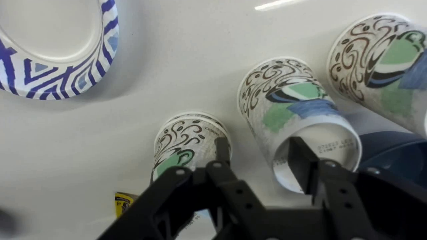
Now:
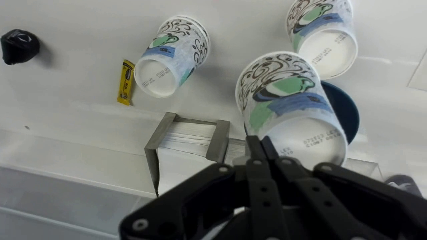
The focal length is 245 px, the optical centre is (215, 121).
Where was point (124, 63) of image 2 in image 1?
[117, 197]
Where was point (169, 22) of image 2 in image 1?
[168, 130]
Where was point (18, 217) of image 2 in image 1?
out of view
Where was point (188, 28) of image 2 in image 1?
[199, 129]
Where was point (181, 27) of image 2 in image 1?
[188, 132]
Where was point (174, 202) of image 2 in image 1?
on the gripper
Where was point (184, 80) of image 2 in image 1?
hidden
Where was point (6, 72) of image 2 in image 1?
out of view
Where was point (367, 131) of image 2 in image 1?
out of view
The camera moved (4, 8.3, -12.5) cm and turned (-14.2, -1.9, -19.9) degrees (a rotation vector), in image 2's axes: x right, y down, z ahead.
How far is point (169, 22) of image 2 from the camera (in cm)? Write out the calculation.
Match in image 1: (168, 130)
Lens distortion: small
Corrected for the turn = (168, 130) rotated by (14.2, 1.9, 19.9) degrees = (185, 54)
Disparity in y = 54 - 22 = 32 px
Pixels from centre = 54 - 121 = -67 px
Depth = (focal length * move down - pixels from centre * move ahead) / disparity = (245 * 8.3 - (-67) * (-12.5)) / 32 = (2033.5 - 837.5) / 32 = 1196 / 32 = 37.4 cm
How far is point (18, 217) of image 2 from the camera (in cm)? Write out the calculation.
Match in image 1: out of view, so can't triangulate
Depth: about 59.1 cm
